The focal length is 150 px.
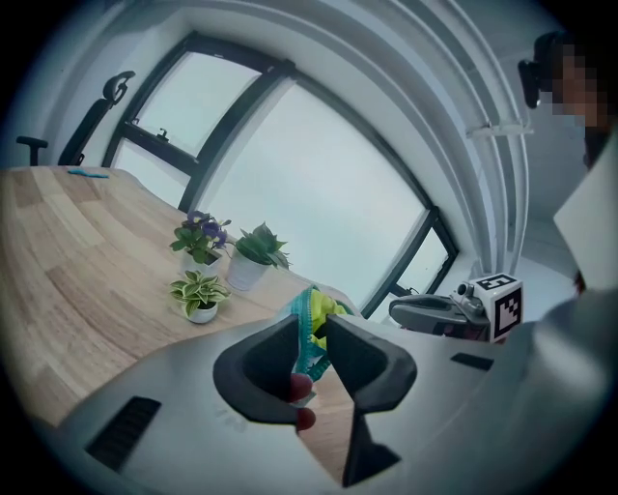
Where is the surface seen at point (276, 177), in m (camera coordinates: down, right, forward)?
(-0.433, -0.227, 0.868)

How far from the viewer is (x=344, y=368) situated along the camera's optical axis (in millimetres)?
74

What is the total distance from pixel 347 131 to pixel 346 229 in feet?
2.373

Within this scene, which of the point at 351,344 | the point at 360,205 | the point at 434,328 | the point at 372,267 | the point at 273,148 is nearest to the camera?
the point at 351,344

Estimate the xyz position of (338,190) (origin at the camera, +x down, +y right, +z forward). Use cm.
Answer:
(-38.2, 18.5, 98.1)

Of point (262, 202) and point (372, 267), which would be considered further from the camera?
point (372, 267)

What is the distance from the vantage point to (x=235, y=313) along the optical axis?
270 mm

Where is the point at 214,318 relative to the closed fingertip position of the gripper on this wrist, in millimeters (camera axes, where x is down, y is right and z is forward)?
(85, -191, 118)

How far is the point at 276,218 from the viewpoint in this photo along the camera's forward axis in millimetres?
946

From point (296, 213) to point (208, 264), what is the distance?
764 mm

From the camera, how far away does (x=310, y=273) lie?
1.125 meters

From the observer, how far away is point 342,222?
105.9cm

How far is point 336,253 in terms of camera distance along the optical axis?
3.694 feet

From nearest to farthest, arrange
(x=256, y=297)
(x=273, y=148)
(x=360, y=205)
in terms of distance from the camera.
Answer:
(x=256, y=297) < (x=273, y=148) < (x=360, y=205)

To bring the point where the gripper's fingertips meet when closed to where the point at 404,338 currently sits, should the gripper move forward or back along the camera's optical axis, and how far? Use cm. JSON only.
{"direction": "back", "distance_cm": 5.2}

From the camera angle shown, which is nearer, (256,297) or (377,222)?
(256,297)

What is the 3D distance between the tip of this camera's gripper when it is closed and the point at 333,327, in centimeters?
2.2

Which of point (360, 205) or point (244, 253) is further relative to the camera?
point (360, 205)

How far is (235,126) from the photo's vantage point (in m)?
0.632

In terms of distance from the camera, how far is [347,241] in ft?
3.655

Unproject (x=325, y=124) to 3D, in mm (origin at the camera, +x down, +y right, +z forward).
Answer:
(-819, 93, 817)

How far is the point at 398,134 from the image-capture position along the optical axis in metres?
0.743

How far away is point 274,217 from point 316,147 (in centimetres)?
54.3

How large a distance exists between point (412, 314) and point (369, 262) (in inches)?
44.98

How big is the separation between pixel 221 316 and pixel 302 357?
0.770 ft

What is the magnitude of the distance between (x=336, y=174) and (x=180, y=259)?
980mm

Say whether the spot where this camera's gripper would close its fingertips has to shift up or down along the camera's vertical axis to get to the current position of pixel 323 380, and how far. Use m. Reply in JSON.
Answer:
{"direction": "down", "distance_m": 0.219}
